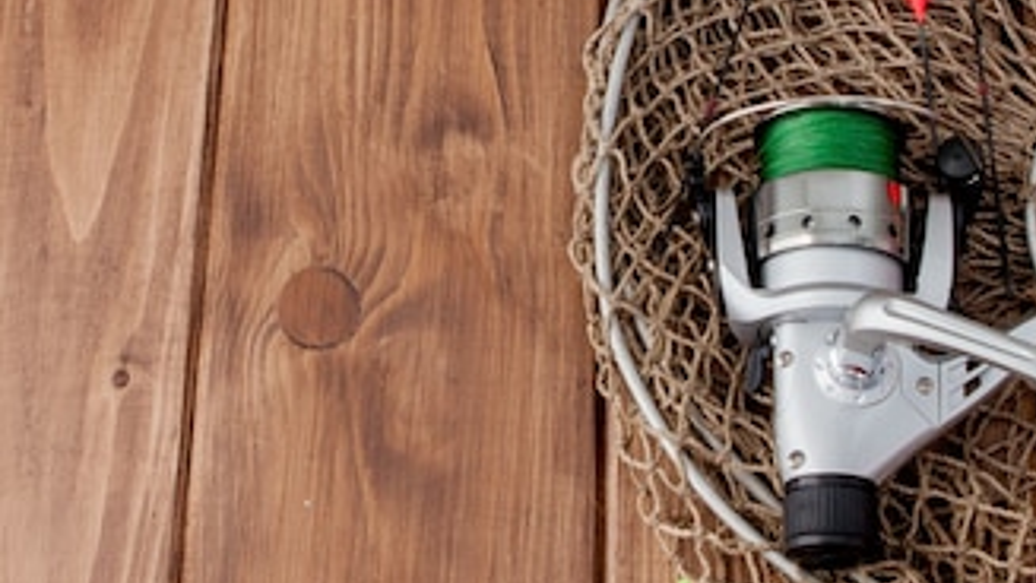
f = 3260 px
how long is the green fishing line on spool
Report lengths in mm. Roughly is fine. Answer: roughly 40 mm
